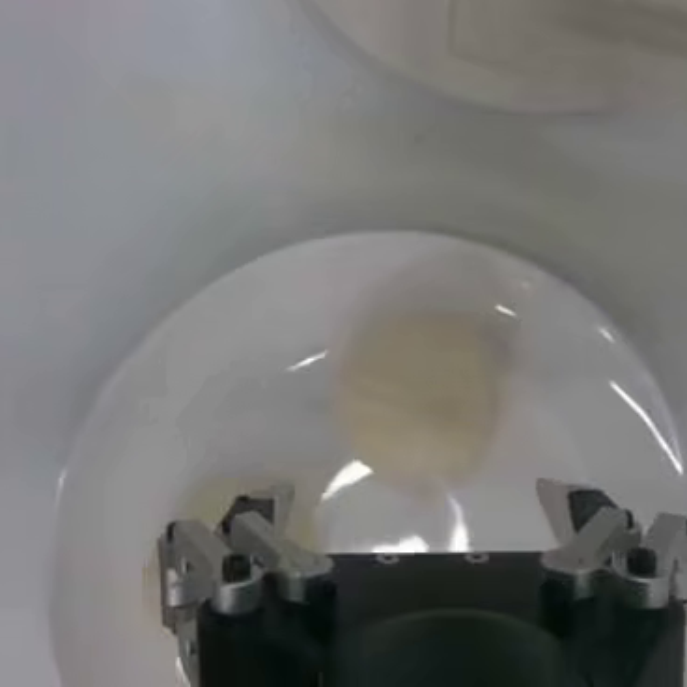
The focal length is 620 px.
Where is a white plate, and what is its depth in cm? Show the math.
Location: (208, 422)
Edge pixels: (59, 524), (619, 334)
Apparent span = sqrt((619 - 59)^2 + (524 - 334)^2) = 591 px
Physical span: about 29.3 cm
Distance from the camera = focal length * physical span / apparent span = 620 * 29.3 / 591 = 30.7 cm
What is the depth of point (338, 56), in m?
0.300
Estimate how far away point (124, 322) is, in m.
0.289
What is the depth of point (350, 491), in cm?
30.7
